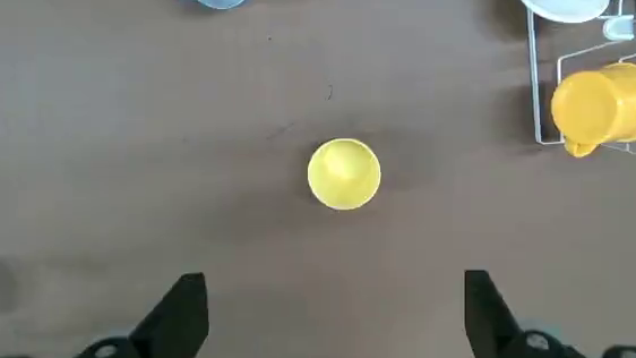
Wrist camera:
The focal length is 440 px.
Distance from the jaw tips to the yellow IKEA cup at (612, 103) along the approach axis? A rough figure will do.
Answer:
roughly 22 cm
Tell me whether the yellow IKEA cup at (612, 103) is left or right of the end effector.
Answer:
right
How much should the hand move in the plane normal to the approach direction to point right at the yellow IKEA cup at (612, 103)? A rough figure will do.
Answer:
right by 22 cm / up by 4 cm
